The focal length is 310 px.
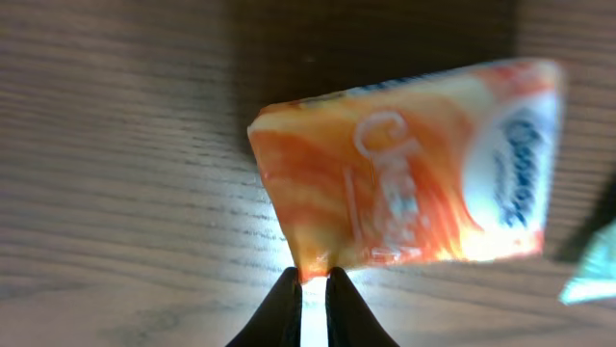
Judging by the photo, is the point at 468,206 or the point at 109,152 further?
the point at 109,152

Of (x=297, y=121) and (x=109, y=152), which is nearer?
(x=297, y=121)

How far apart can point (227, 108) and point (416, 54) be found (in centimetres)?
5.9

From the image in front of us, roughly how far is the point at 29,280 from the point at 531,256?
0.204 m

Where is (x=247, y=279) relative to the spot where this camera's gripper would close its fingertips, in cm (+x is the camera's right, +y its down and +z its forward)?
(-2.4, 0.9, 3.2)

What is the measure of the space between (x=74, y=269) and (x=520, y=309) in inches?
7.37

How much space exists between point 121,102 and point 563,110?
0.138 m

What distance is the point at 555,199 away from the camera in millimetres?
109

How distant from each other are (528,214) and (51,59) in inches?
5.44

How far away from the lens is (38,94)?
96 mm

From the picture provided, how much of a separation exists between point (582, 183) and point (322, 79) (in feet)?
0.317

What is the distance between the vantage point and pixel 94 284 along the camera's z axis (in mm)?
130

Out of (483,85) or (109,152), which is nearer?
(483,85)

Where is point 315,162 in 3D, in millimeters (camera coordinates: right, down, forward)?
(1, -3, 77)

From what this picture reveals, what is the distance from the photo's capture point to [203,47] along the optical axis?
90 millimetres

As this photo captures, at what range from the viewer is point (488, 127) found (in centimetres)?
7.1

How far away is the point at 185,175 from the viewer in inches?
4.22

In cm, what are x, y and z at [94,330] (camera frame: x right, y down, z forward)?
(-9.9, 7.2, 14.2)

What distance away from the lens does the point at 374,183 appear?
76 millimetres

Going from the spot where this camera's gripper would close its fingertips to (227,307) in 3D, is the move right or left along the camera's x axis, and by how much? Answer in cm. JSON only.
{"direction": "left", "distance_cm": 3.5}

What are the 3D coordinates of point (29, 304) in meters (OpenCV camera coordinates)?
(-0.122, 0.057, 0.135)

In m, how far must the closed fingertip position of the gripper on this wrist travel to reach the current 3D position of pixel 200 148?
0.055

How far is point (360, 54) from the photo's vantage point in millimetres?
90

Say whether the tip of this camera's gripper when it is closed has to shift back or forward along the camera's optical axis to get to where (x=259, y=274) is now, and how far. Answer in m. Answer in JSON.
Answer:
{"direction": "forward", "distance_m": 0.030}

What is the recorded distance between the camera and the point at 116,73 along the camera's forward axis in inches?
3.66
